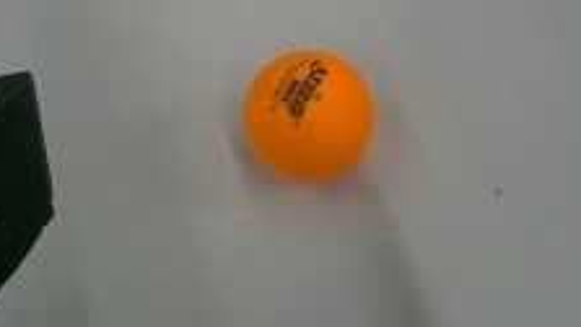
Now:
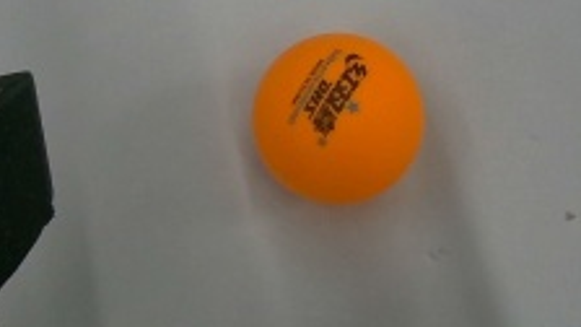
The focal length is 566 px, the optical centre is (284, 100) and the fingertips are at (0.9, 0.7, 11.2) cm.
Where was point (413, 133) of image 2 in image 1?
[367, 119]
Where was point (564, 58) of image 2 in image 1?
[489, 72]
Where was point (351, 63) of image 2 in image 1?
[315, 67]
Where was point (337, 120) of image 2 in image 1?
[306, 106]
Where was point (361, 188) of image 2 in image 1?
[328, 161]
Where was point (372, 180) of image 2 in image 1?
[335, 154]
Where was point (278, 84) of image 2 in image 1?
[262, 87]
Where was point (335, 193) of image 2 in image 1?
[308, 166]
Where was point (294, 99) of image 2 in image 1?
[273, 95]
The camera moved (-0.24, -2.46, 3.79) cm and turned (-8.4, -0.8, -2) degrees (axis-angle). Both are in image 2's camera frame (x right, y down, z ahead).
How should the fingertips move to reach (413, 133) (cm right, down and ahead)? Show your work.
In image 1: (367, 119)
Lens distortion: small
Corrected for the turn = (367, 119) rotated by (8.4, 0.8, 2) degrees = (376, 39)
Shift in y = 39 − 133 = -94 px
Pixels from centre = 39 − 100 = -61 px
Depth = (focal length × move down − pixels from centre × move ahead) / shift = (566 × (-2.46) − (-61) × 3.79) / (-94) = (-1392.36 − (-231.19)) / (-94) = -1161.17 / (-94) = 12.4 cm
Right of the camera = (x − centre x) × depth / focal length = (413 − 284) × 12.4 / 566 = 2.8 cm
Down from the camera = (y − centre y) × depth / focal length = (133 − 100) × 12.4 / 566 = 0.7 cm
Offset = (right, down, depth) − fingertips = (2.8, 0.7, 12.4) − (0.9, 0.7, 11.2) = (1.9, 0.0, 1.2) cm
If I closed now, would that point be between the fingertips? maybe
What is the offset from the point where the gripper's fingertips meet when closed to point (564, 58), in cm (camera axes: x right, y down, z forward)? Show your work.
In image 1: (489, 72)
Lens distortion: small
Corrected for the turn = (489, 72) rotated by (8.4, 0.8, 2) degrees = (504, -5)
Shift in y = -5 − 58 = -63 px
Pixels from centre = -5 − 100 = -105 px
Depth = (focal length × move down − pixels from centre × move ahead) / shift = (566 × (-2.46) − (-105) × 3.79) / (-63) = (-1392.36 − (-397.95)) / (-63) = -994.41 / (-63) = 15.8 cm
Right of the camera = (x − centre x) × depth / focal length = (564 − 284) × 15.8 / 566 = 7.8 cm
Down from the camera = (y − centre y) × depth / focal length = (58 − 100) × 15.8 / 566 = -1.2 cm
Offset = (right, down, depth) − fingertips = (7.8, -1.2, 15.8) − (0.9, 0.7, 11.2) = (6.9, -1.9, 4.6) cm
If I closed now, would that point be between the fingertips? no
